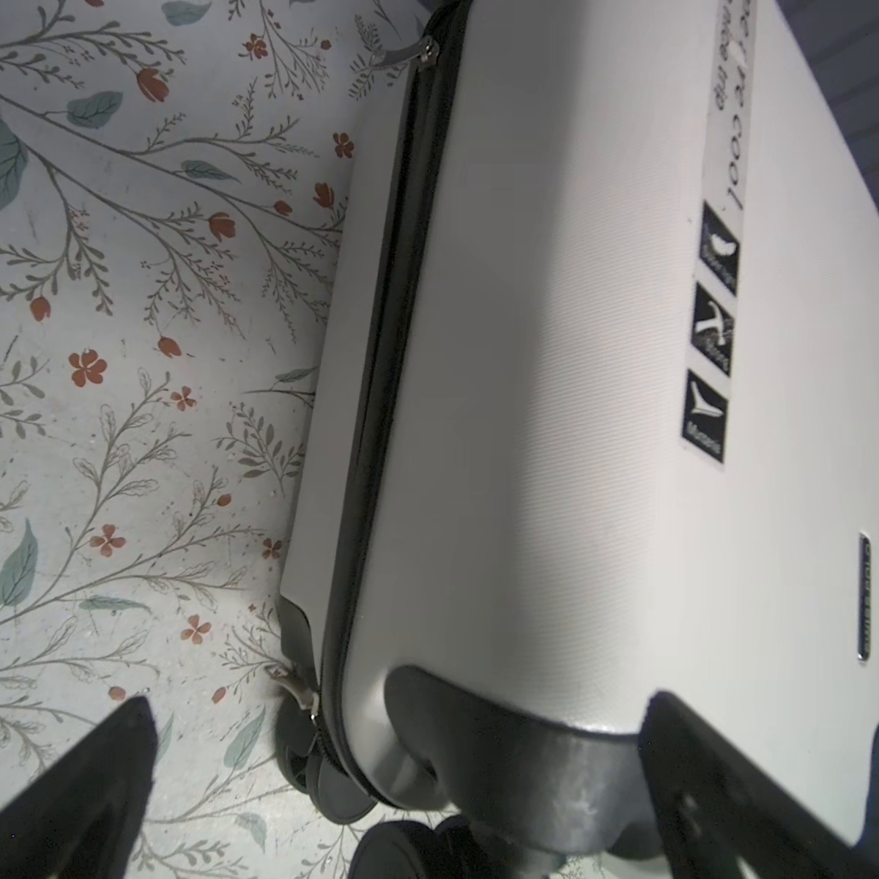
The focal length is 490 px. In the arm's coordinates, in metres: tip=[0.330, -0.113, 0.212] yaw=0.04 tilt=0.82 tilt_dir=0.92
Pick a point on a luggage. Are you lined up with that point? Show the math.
Luggage: pixel (595, 502)
Where the gripper would land if lowered straight down: (176, 589)
Gap right in the picture ≈ 0.057 m
Gap up in the picture ≈ 0.039 m
Picture right, in the arm's axes = (cos(yaw), sin(yaw)) = (cos(0.04), sin(0.04)) = (0.999, 0.040)
Picture up, in the arm's axes = (-sin(yaw), cos(yaw)) = (-0.040, 0.999)
Move = gap right * picture right + gap up * picture up = 0.057 * (0.999, 0.040) + 0.039 * (-0.040, 0.999) = (0.055, 0.041) m
Target = tip + move = (0.330, -0.113) + (0.055, 0.041) = (0.385, -0.072) m
Distance to move = sqrt(0.055^2 + 0.041^2) = 0.069 m
Lined up (within 0.02 m)? 0.069 >= 0.02, so no
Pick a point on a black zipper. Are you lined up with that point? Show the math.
Black zipper: pixel (433, 56)
Where the gripper would land if lowered straight down: (176, 589)
Gap right in the picture ≈ 0.052 m
Gap up in the picture ≈ 0.198 m
Picture right, in the arm's axes = (cos(yaw), sin(yaw)) = (cos(0.04), sin(0.04)) = (0.999, 0.040)
Picture up, in the arm's axes = (-sin(yaw), cos(yaw)) = (-0.040, 0.999)
Move = gap right * picture right + gap up * picture up = 0.052 * (0.999, 0.040) + 0.198 * (-0.040, 0.999) = (0.044, 0.200) m
Target = tip + move = (0.330, -0.113) + (0.044, 0.200) = (0.374, 0.087) m
Distance to move = sqrt(0.044^2 + 0.200^2) = 0.205 m
Lined up (within 0.02 m)? 0.205 >= 0.02, so no
